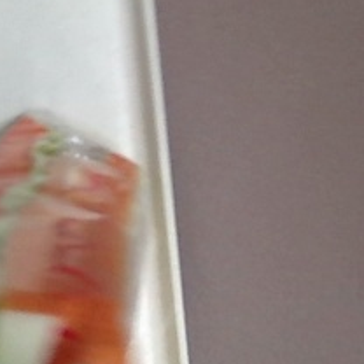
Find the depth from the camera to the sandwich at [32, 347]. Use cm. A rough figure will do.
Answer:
Its depth is about 14 cm.
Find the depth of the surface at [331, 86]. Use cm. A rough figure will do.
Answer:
Its depth is about 28 cm.
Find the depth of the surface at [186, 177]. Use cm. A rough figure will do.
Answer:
Its depth is about 26 cm.
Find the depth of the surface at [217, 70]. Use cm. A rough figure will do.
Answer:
Its depth is about 26 cm.
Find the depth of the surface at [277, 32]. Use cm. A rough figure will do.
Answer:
Its depth is about 27 cm.
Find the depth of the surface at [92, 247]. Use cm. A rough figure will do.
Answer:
Its depth is about 16 cm.
